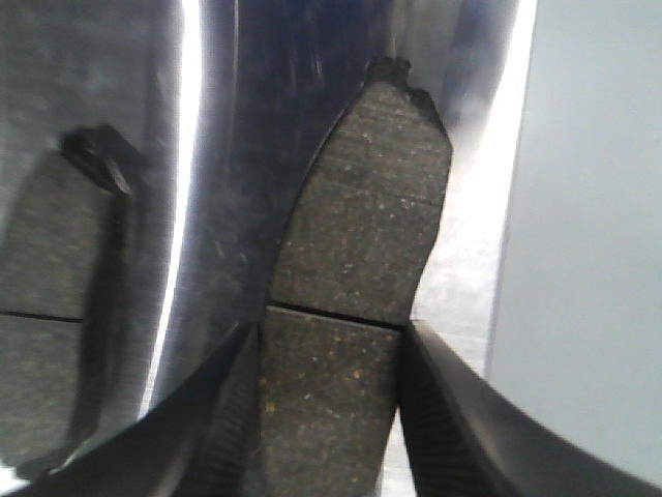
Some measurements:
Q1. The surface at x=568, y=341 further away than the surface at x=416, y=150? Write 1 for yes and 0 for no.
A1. 1

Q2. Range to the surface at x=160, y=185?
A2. It's 18.3 cm away.

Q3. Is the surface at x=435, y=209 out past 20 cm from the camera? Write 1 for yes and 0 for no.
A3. 0

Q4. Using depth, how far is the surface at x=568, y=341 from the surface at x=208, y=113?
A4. Approximately 87.6 cm.

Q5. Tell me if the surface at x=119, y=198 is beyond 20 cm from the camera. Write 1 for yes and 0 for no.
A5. 0

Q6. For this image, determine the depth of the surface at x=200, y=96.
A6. 18.3 cm.

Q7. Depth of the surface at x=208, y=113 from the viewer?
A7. That's 18.3 cm.

